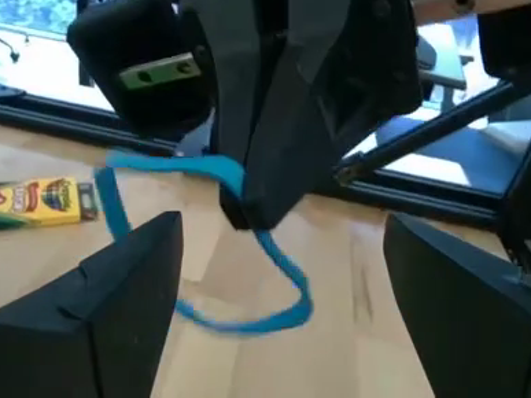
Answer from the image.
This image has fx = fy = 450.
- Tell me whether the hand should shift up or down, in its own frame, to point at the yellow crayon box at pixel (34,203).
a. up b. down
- b
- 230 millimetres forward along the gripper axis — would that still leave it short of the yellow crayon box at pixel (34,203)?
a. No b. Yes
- b
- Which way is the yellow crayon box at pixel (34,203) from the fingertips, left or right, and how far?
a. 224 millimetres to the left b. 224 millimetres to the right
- a
